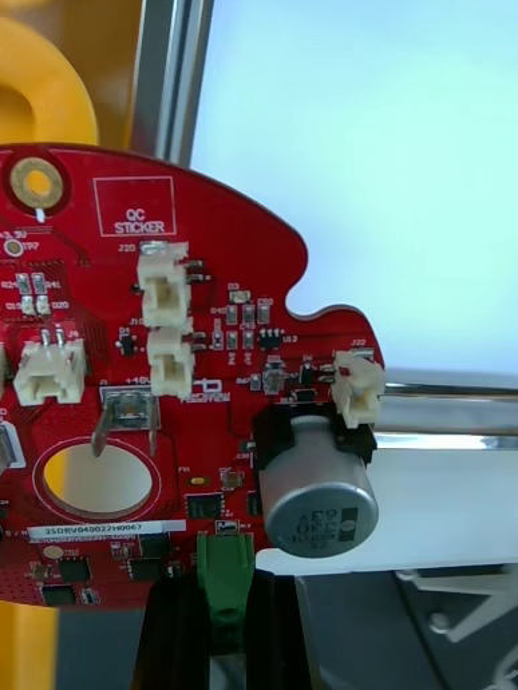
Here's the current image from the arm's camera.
The distance between the lens and the point at column 475, row 540 is 39.8cm.
Measured from the camera, the point at column 428, row 300 sits behind the point at column 192, row 75 by 8.3cm.
The range from the camera to the point at column 383, row 90 is 21.6cm.
The point at column 221, row 100 is at a depth of 20.1cm.
Measured from the camera, the point at column 289, row 22 is 19.4cm away.
Between the point at column 428, row 300 and the point at column 383, row 90, the distance is 10.6cm.
In camera coordinates, the point at column 218, row 50 has a depth of 19.3cm.
Measured point to point, the point at column 289, row 22 and the point at column 218, row 50 are 2.8cm apart.
